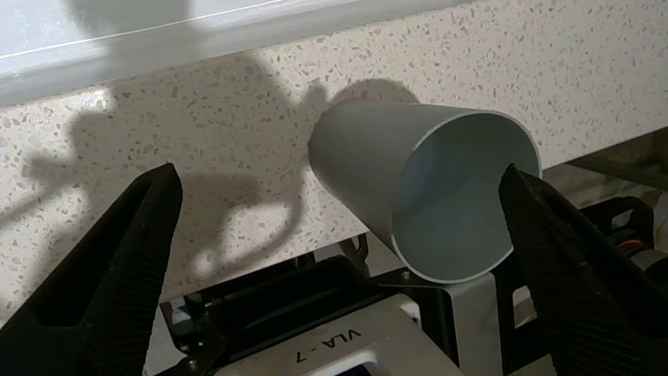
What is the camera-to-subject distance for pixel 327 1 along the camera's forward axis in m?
0.415

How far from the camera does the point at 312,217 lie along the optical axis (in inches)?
12.31

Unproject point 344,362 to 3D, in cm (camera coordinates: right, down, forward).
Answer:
(0.8, 14.5, 40.3)

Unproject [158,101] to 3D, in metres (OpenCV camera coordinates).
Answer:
(-0.093, -0.045, 0.255)

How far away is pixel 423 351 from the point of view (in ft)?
1.321

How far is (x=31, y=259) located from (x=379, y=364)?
0.896ft

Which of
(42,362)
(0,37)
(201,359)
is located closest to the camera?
(42,362)

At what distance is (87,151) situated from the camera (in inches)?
9.70

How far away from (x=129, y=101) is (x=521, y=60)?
259mm

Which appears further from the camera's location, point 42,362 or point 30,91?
point 30,91

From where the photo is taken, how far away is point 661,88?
1.372 feet

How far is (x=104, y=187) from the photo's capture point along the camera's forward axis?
25.4 cm

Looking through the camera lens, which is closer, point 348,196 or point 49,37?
point 348,196

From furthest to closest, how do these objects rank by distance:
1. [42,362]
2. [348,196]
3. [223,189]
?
1. [223,189]
2. [348,196]
3. [42,362]

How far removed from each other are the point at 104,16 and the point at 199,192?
171mm

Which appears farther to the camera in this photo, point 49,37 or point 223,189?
point 49,37

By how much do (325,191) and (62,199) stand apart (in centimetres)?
15.1

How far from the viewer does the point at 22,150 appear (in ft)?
0.765

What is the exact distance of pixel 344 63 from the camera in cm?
29.5

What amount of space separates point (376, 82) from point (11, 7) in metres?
0.252

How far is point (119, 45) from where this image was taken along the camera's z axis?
14.01 inches

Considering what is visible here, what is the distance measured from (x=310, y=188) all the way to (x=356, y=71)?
7.6cm

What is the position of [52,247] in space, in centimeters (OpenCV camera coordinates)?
(-15.1, 3.1, 25.0)
